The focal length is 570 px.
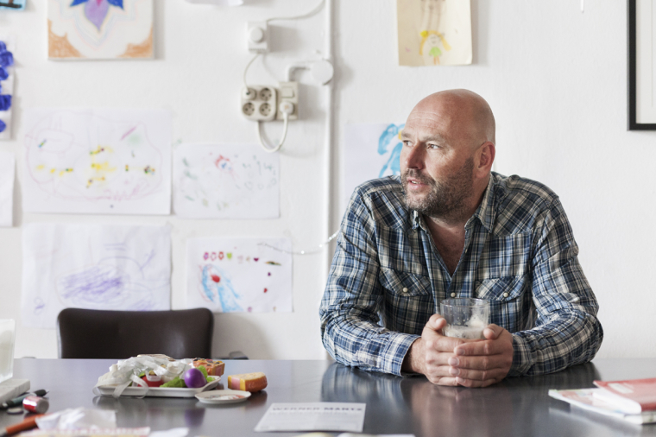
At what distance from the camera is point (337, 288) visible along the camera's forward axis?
1.35 meters

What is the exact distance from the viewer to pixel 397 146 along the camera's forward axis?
2014 millimetres

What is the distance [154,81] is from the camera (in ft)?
6.70

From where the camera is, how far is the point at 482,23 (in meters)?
2.01

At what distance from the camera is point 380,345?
3.74 ft

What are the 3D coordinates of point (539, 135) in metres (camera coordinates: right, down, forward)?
(0.74, -0.29, 2.01)

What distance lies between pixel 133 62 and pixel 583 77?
160 cm

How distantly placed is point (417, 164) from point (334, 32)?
0.80 metres

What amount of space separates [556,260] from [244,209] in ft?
3.53

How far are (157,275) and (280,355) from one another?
524 millimetres

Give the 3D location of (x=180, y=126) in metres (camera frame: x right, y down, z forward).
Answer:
(-0.53, -0.33, 2.04)

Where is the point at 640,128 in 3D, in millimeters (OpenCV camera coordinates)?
(1089, -314, 1982)

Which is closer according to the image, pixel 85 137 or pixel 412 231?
pixel 412 231

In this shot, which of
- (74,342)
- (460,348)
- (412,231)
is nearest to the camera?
(460,348)

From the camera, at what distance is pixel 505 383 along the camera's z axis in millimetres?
1045

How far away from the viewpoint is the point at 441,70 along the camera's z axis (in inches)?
79.4

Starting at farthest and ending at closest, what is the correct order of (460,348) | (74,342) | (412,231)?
(74,342) → (412,231) → (460,348)

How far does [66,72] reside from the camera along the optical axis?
2.05 m

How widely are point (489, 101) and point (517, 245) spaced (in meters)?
0.77

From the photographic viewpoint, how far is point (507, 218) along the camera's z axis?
1464mm

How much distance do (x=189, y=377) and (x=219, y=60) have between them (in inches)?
53.9

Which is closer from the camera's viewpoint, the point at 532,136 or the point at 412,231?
the point at 412,231
